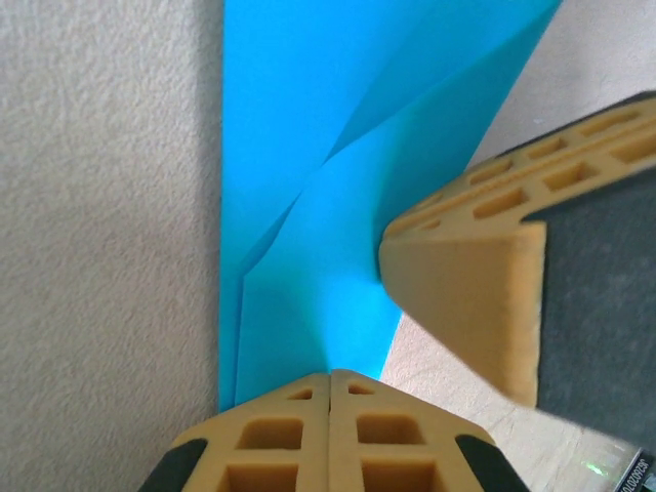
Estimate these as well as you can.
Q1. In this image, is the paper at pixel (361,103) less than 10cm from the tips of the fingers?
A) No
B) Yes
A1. B

